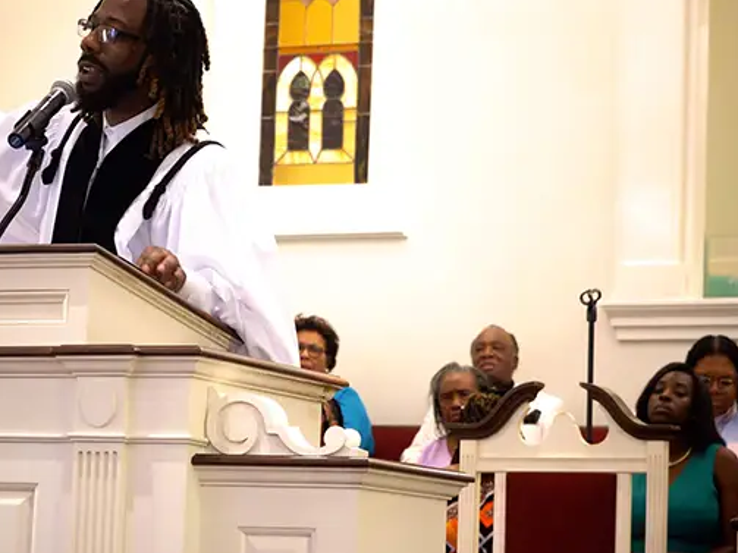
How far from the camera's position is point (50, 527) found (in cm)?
321

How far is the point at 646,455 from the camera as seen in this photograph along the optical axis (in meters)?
5.58

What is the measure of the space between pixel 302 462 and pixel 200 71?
1.28 metres

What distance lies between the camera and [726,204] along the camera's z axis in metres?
10.5

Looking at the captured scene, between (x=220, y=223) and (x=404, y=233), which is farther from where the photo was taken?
(x=404, y=233)

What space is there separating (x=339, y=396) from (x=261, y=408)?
15.1 ft

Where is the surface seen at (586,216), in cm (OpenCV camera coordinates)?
(104, -29, 905)

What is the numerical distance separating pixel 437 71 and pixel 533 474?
4021mm

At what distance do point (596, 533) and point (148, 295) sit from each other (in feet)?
8.11

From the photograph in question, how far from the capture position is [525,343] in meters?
9.04

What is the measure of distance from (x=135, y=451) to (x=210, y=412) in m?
0.15

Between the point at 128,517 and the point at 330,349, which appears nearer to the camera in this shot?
the point at 128,517

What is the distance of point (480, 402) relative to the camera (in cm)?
671

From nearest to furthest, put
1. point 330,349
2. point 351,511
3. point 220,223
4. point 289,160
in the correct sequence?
point 351,511 → point 220,223 → point 330,349 → point 289,160

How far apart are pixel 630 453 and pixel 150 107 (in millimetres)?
2109

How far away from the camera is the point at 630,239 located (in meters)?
8.89

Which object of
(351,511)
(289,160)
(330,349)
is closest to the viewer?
(351,511)

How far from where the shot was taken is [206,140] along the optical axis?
163 inches

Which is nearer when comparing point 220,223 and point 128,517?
point 128,517

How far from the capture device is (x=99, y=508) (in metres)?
3.18

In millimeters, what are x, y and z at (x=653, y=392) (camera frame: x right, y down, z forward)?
(960, 391, 6383)

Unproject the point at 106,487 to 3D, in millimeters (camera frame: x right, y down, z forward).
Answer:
(-444, 357, 3180)

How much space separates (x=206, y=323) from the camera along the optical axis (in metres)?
3.72
